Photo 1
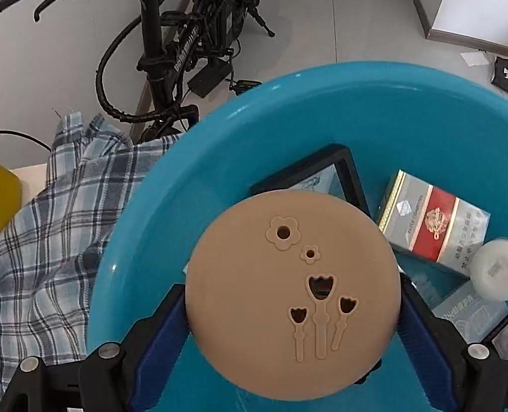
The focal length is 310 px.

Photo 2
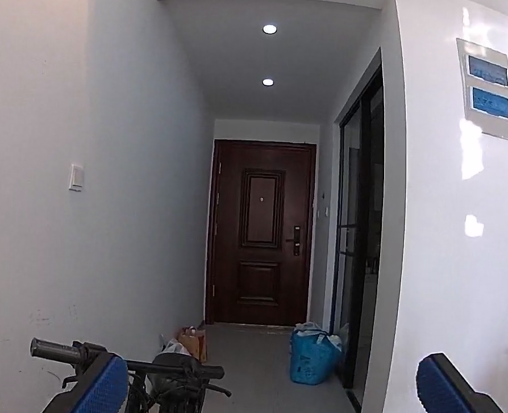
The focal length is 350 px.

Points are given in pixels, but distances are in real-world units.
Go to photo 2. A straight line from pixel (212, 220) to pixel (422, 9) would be 127.3 inches long.
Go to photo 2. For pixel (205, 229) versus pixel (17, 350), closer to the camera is pixel (17, 350).
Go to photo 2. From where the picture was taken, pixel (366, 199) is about 90.8 inches away.
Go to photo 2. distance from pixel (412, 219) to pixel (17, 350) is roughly 59.6 inches
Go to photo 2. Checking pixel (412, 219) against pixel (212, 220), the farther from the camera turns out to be pixel (212, 220).
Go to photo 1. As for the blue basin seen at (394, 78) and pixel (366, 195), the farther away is pixel (366, 195).
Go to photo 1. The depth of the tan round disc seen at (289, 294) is 4.0 inches.
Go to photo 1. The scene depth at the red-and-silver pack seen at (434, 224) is 7.8 inches.
